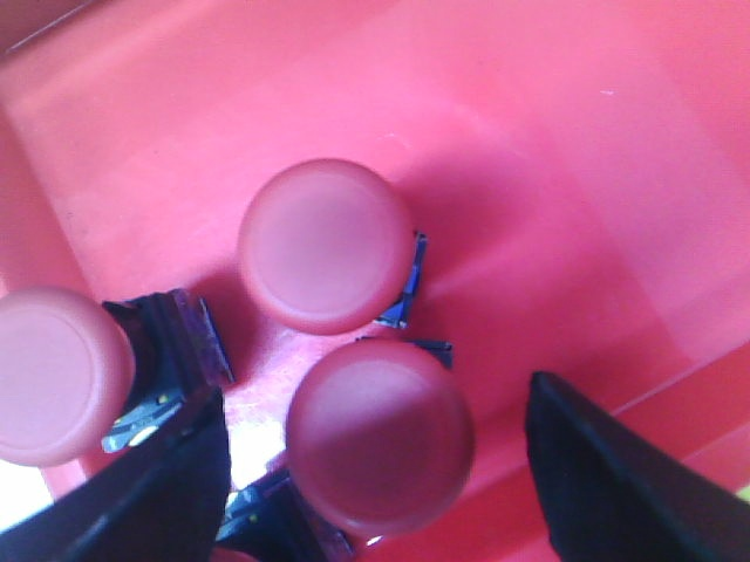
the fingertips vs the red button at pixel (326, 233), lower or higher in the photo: lower
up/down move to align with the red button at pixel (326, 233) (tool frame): up: 0.035 m
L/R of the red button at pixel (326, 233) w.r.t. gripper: left
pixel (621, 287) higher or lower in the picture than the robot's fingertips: higher
